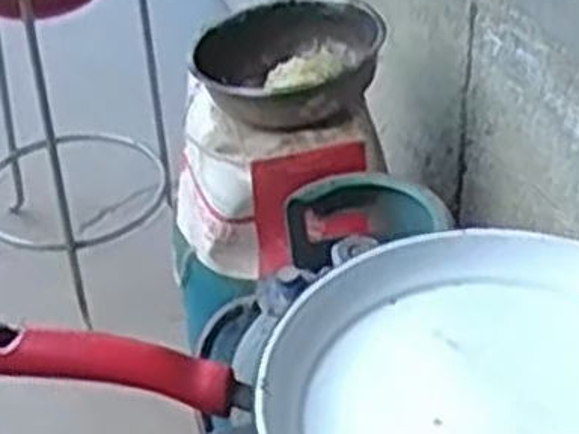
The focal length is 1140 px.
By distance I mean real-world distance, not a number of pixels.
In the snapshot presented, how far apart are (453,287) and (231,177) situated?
0.59 metres

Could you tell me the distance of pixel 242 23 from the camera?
1348 mm

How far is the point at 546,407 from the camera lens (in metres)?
0.69

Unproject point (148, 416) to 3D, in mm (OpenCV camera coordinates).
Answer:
(-210, 299, 1722)

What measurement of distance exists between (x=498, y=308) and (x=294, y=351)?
0.15m

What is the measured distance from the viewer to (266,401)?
664mm

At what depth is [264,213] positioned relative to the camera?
4.316ft

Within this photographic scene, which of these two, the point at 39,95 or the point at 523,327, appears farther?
the point at 39,95

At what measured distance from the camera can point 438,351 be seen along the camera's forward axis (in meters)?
0.72

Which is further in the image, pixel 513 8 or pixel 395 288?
pixel 513 8

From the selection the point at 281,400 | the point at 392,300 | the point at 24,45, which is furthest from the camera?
the point at 24,45

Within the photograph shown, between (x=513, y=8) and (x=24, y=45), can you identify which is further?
(x=24, y=45)

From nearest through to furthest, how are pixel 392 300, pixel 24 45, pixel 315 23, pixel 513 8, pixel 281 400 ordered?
pixel 281 400
pixel 392 300
pixel 513 8
pixel 315 23
pixel 24 45

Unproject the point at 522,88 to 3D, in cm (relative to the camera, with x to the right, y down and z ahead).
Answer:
(25.5, -14.1, 124.0)

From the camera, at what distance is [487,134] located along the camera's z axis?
53.22 inches

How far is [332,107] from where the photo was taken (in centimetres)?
128.2

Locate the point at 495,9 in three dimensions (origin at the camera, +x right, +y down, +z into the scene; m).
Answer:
(0.231, -0.233, 1.275)

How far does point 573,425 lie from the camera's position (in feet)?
2.21

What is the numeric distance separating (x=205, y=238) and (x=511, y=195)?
372 millimetres

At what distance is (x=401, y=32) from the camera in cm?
151.8

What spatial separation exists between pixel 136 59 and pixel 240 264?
701 millimetres

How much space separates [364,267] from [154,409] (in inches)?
40.61

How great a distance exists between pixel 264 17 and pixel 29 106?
68.9 centimetres
